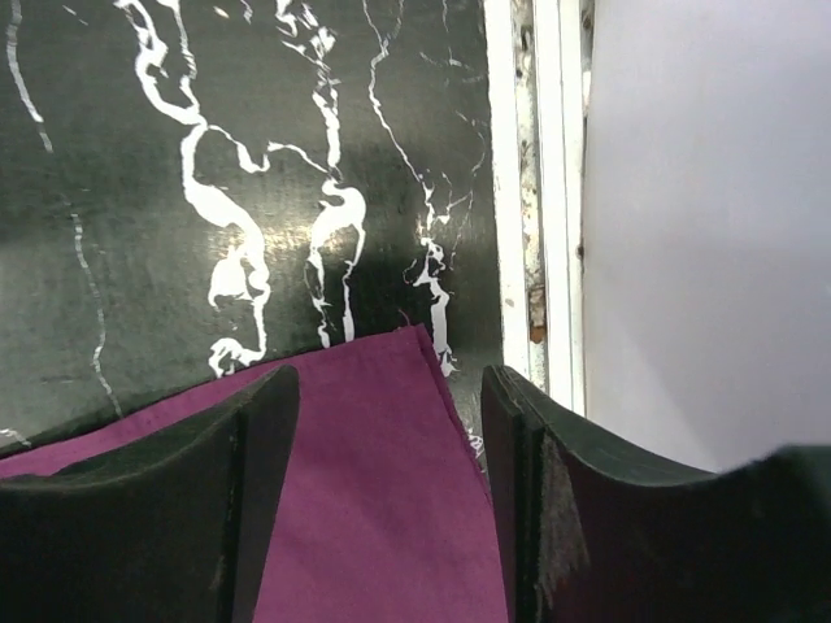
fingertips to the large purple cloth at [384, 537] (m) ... 0.10
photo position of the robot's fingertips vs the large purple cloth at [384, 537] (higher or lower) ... higher
